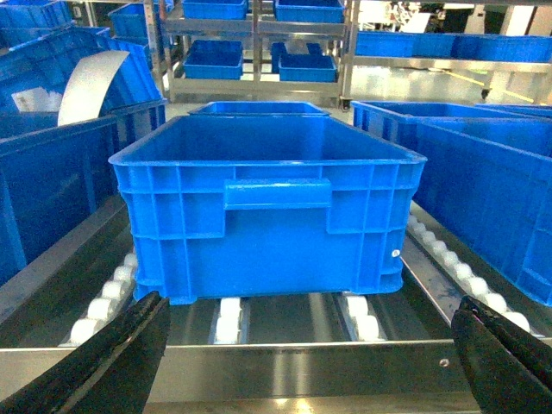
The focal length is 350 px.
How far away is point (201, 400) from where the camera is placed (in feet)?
1.066

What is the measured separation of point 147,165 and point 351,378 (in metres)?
0.272

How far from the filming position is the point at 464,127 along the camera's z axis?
72.7cm

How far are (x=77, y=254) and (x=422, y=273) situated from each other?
446 mm

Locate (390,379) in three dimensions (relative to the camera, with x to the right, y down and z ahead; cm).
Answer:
(10.0, 15.5, 32.6)

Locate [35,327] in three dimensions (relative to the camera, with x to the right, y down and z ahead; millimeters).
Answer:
(-267, 121, 371)

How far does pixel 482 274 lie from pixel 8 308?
1.946ft

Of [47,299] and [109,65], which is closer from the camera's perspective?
[47,299]

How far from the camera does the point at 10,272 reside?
407 millimetres

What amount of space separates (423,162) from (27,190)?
46.9 cm

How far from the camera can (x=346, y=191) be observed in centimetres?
35.1

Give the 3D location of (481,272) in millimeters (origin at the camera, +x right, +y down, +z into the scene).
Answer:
(297, 86, 517)

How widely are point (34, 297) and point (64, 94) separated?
0.524 m

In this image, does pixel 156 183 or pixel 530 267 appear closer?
pixel 156 183

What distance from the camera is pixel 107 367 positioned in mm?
73

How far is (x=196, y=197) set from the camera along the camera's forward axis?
335mm

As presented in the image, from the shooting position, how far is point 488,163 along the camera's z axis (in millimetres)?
482

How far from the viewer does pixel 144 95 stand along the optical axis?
3.068 ft

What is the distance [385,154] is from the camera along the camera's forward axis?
440 millimetres

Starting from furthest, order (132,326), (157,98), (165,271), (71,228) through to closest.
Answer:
(157,98)
(71,228)
(165,271)
(132,326)

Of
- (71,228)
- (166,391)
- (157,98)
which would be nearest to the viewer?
(166,391)

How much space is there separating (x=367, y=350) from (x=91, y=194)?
523 millimetres
